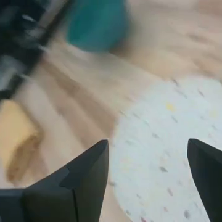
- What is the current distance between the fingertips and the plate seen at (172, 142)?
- Roughly 16.5 cm.
